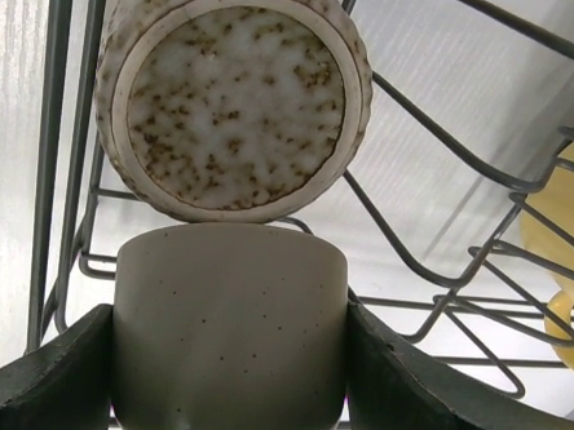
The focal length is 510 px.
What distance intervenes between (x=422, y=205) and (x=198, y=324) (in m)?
0.161

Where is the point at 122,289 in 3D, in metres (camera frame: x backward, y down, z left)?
(-0.119, 0.018, 0.040)

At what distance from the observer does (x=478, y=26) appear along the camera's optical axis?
0.628 ft

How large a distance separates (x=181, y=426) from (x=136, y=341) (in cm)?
2.1

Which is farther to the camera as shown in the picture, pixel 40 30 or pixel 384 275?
pixel 384 275

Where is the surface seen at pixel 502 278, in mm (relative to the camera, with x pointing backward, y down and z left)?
(-280, 34, -115)

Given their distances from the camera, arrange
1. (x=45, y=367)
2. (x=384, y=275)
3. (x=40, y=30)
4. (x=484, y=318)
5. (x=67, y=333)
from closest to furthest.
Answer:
(x=45, y=367), (x=67, y=333), (x=40, y=30), (x=384, y=275), (x=484, y=318)

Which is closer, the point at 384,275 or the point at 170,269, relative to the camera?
the point at 170,269

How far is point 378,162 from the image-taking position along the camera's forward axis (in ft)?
0.722

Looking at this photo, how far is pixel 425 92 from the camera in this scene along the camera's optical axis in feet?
0.669

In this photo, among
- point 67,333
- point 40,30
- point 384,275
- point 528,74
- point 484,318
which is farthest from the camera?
point 484,318

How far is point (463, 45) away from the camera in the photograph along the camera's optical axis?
19.5cm

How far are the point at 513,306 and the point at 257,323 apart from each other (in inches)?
10.04

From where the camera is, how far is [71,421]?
9.2cm

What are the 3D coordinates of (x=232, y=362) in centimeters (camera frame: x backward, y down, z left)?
(-10.6, 3.1, 1.2)

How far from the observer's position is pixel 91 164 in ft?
0.617

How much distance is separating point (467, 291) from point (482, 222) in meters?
0.054

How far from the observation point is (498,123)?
0.728 feet

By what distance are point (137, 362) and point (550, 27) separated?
0.619 feet

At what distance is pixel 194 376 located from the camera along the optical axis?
10.5 cm

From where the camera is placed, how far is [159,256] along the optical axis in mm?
115

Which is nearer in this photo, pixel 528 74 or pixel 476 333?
pixel 528 74

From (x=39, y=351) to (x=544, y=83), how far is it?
8.24 inches
